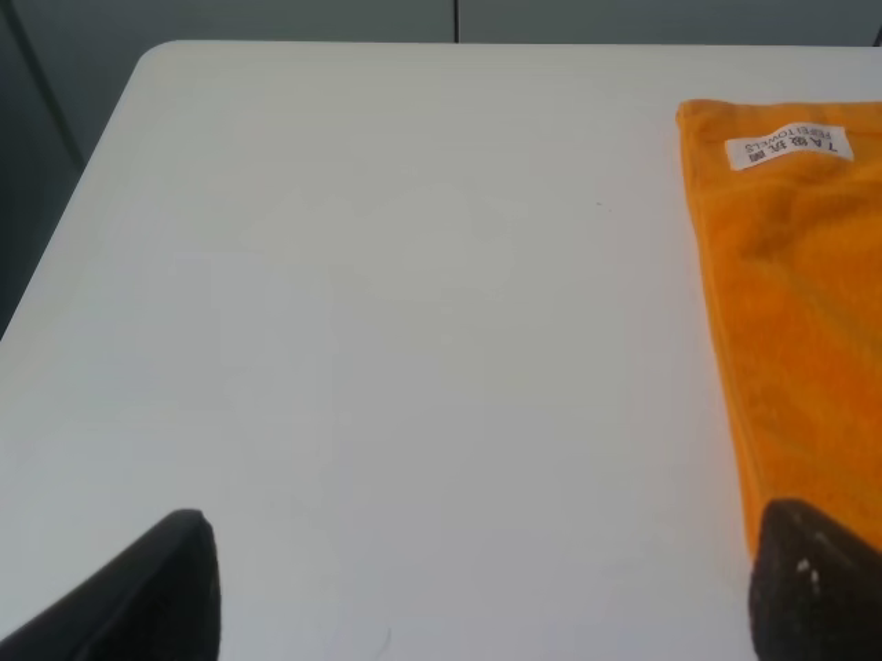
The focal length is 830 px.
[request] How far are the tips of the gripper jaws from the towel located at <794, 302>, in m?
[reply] 0.378 m
